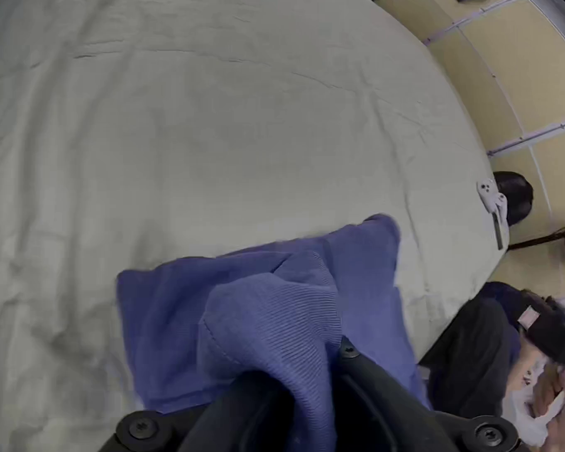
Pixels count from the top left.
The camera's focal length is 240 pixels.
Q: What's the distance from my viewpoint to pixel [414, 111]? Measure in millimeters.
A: 437 mm
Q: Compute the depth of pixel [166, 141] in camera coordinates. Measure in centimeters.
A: 18.4 cm
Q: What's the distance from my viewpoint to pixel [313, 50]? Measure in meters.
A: 0.313 m
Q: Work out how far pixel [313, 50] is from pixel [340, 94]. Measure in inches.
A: 3.7 in
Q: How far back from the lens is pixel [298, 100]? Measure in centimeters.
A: 26.7 cm
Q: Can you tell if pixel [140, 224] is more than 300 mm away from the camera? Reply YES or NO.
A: NO
